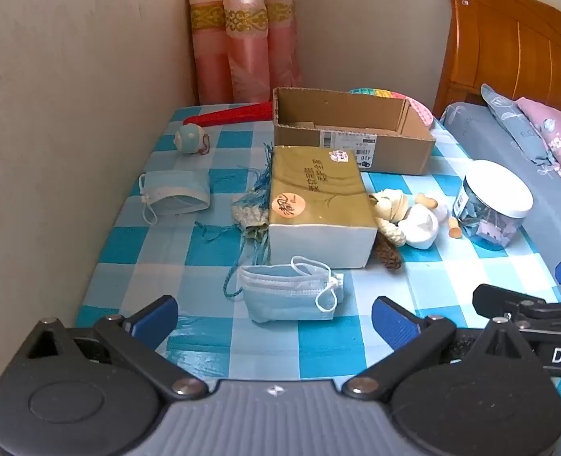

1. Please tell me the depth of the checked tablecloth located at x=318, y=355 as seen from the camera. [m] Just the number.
0.23
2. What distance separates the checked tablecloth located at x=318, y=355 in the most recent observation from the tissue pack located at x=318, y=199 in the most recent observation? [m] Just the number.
0.14
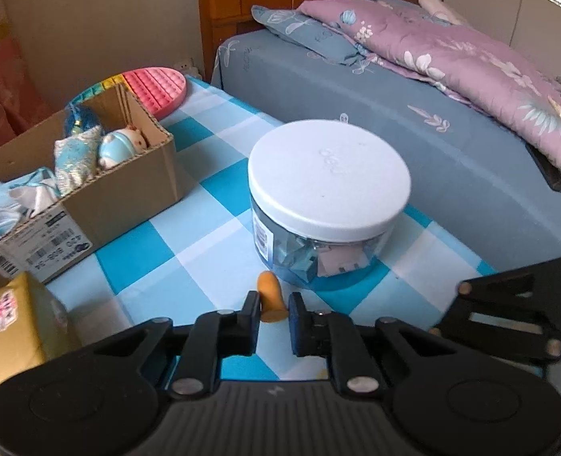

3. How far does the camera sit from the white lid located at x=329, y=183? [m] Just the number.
0.16
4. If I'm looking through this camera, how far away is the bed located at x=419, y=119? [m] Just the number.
0.56
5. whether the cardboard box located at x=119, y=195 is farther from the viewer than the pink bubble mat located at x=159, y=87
nope
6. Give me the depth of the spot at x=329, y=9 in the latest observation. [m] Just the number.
0.72
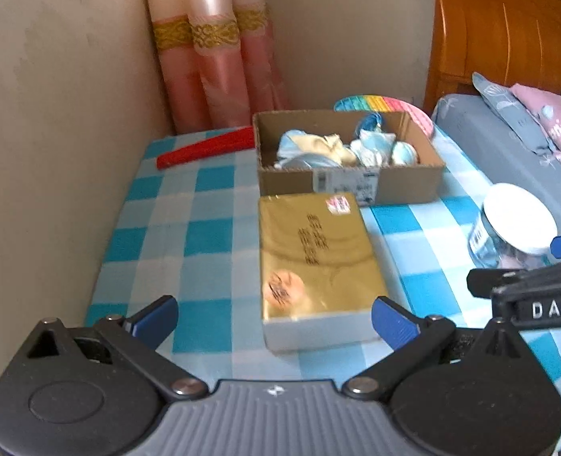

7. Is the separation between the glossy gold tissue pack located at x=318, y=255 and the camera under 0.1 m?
nope
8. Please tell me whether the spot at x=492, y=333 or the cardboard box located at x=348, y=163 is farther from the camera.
cardboard box located at x=348, y=163
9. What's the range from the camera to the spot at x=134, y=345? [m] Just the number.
0.07
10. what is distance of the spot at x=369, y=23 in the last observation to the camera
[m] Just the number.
0.93
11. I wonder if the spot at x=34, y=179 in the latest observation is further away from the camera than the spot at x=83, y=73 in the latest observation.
nope
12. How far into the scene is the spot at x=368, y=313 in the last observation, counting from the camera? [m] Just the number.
0.20
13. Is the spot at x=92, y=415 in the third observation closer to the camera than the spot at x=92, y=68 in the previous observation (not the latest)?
yep
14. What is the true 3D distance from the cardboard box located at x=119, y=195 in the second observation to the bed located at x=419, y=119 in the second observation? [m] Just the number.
0.60
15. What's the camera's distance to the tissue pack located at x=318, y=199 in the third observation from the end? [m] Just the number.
0.27
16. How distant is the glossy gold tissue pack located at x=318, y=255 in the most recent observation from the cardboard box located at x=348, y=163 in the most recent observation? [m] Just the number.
0.14
